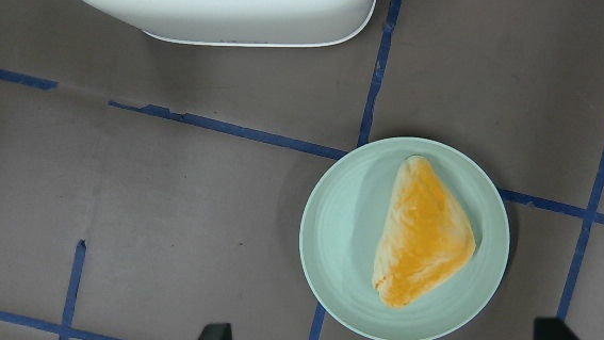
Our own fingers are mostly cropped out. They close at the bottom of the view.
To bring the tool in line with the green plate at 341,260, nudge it left.
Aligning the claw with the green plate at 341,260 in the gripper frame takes 0.015 m to the left and 0.079 m down.
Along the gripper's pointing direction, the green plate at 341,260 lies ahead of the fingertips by 0.321 m.
